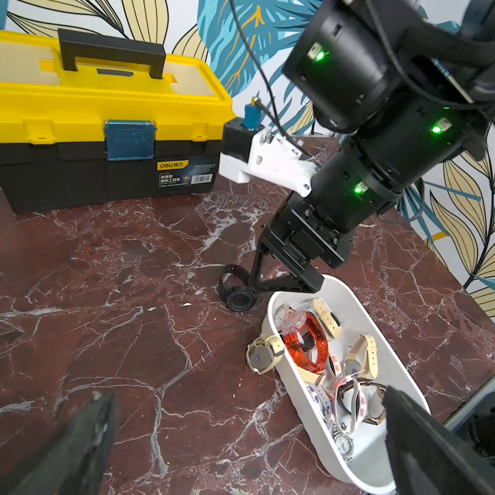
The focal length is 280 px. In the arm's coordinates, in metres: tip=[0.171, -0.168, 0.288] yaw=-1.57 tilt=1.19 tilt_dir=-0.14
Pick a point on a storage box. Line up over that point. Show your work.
Storage box: at (91, 117)
Where the gripper would land: (162, 463)
Offset right in the picture: about -0.169 m
Offset up in the picture: about 0.324 m
Picture right, in the arm's axes = (cos(yaw), sin(yaw)) = (cos(-1.57), sin(-1.57)) = (0.001, -1.000)
Picture up, in the arm's axes = (-sin(yaw), cos(yaw)) = (1.000, 0.001)
Move = offset right * picture right + offset up * picture up = -0.169 * (0.001, -1.000) + 0.324 * (1.000, 0.001) = (0.324, 0.169) m
New position = tip + move = (0.171, -0.168) + (0.324, 0.169) = (0.495, 0.001) m
Distance to move = sqrt(0.324^2 + 0.169^2) = 0.365 m
Lined up before the move (within 0.02 m)? 0.365 >= 0.02, so no
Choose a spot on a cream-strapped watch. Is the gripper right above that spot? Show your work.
Cream-strapped watch: at (358, 363)
Where the gripper would land: (162, 463)
Offset right in the picture: about 0.262 m
Offset up in the picture: about 0.118 m
Picture right, in the arm's axes = (cos(yaw), sin(yaw)) = (cos(-1.57), sin(-1.57)) = (0.001, -1.000)
Picture up, in the arm's axes = (-sin(yaw), cos(yaw)) = (1.000, 0.001)
Move = offset right * picture right + offset up * picture up = 0.262 * (0.001, -1.000) + 0.118 * (1.000, 0.001) = (0.118, -0.262) m
New position = tip + move = (0.171, -0.168) + (0.118, -0.262) = (0.289, -0.430) m
Distance to move = sqrt(0.118^2 + (-0.262)^2) = 0.287 m
Lined up (within 0.02 m)? 0.287 >= 0.02, so no
